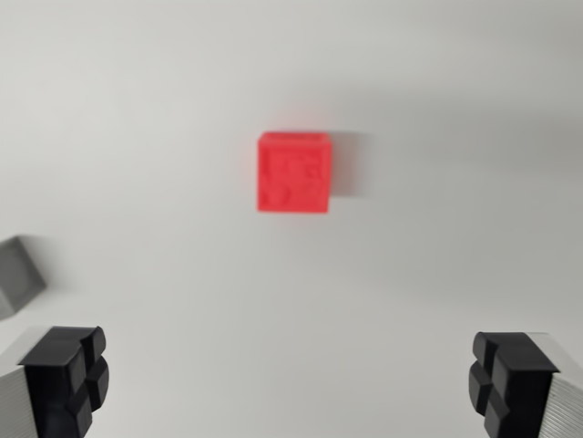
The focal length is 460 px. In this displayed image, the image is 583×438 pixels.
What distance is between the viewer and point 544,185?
392 millimetres

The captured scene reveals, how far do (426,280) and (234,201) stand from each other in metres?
0.186

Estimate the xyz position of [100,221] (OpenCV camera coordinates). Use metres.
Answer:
(-0.172, 0.001, 0.403)

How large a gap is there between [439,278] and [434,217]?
0.058 meters

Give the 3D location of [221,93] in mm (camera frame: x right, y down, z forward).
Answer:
(-62, -102, 372)

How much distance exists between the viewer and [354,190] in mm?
394

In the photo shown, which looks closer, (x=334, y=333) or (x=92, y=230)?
(x=92, y=230)

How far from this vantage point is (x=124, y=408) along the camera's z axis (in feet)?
1.496

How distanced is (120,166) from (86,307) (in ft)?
0.450

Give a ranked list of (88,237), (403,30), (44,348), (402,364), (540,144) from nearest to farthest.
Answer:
(44,348), (403,30), (540,144), (88,237), (402,364)

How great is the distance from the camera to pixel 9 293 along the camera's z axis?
374 mm

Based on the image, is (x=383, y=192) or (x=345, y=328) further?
(x=345, y=328)

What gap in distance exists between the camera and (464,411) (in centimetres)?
45.5

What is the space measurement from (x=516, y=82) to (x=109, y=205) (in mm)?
350

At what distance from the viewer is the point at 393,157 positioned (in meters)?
0.386

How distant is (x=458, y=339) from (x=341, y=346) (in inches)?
4.32

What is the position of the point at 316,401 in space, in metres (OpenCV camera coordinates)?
(0.018, 0.177, 0.453)

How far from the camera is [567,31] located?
0.358 meters

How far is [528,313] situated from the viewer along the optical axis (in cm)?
42.5

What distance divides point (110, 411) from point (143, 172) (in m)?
0.243

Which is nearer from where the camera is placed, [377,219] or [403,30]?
[403,30]

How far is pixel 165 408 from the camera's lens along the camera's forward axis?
0.456 m

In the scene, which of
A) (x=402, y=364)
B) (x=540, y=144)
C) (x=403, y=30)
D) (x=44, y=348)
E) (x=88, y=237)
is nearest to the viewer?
(x=44, y=348)
